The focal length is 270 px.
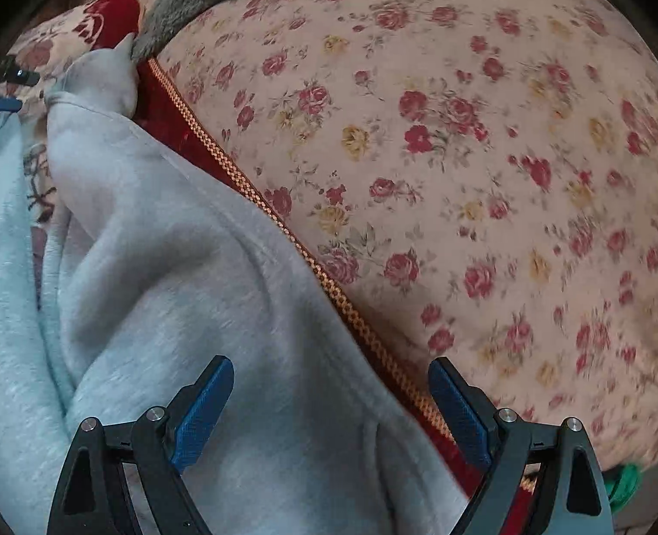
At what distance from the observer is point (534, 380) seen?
17.1 centimetres

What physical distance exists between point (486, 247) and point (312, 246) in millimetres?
139

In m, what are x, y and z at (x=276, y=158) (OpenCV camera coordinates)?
(-0.045, -0.094, 0.212)

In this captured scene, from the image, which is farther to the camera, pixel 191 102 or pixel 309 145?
pixel 191 102

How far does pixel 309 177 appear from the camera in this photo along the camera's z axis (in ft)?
0.671

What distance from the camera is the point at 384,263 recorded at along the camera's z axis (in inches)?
7.85

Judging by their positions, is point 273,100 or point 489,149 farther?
point 273,100

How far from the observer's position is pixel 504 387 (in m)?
0.180

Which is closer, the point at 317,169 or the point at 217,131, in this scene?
the point at 317,169

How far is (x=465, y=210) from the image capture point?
0.174m

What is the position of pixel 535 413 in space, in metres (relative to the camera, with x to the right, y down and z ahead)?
(0.204, 0.138, 0.170)

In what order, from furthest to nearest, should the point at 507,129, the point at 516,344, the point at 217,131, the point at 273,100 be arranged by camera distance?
the point at 217,131 → the point at 273,100 → the point at 516,344 → the point at 507,129

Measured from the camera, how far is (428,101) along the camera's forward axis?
0.163 m

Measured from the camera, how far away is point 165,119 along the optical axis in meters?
0.236

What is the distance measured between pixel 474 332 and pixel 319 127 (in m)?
0.206

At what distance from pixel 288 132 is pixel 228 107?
0.268 feet

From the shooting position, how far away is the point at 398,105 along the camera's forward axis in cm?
17.1

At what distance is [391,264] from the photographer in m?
0.197

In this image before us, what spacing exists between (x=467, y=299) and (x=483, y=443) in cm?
14.1

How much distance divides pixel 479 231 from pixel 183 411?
20.6 cm

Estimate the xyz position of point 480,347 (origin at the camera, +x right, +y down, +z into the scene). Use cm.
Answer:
(12.4, 6.4, 18.4)

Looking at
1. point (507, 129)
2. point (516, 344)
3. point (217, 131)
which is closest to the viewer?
point (507, 129)

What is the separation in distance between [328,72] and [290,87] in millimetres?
36
